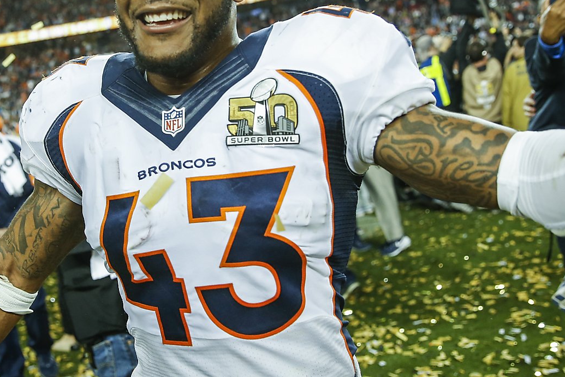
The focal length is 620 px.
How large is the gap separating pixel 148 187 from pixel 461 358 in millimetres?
4109

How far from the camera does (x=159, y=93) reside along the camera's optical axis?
2001 mm

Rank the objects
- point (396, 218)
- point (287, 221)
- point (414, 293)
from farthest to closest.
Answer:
point (396, 218), point (414, 293), point (287, 221)

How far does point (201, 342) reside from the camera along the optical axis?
73.9 inches

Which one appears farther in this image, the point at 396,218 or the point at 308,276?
the point at 396,218

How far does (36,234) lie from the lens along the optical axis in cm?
216

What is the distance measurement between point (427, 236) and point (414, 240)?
21 centimetres

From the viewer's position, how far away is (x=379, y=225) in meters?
9.47

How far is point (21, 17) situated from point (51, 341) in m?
42.3

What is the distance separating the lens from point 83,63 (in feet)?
7.20

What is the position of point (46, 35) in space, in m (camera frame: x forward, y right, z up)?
(40.30, -16.45, 10.67)

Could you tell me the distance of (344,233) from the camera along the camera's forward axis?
6.53 feet

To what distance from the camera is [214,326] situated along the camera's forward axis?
186 cm

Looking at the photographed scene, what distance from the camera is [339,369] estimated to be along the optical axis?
6.46ft

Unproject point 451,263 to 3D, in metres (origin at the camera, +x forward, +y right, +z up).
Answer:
(7.61, 1.88, -0.83)

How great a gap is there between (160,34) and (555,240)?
17.2ft

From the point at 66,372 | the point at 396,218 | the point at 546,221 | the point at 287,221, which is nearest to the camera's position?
the point at 546,221

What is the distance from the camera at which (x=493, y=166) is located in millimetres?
1677

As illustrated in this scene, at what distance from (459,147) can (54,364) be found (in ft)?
16.5

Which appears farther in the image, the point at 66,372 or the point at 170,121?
the point at 66,372

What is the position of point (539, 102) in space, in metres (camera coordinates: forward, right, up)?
(4.58, 1.74, 0.61)

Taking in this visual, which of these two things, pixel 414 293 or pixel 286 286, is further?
pixel 414 293

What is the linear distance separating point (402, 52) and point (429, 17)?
3755 cm
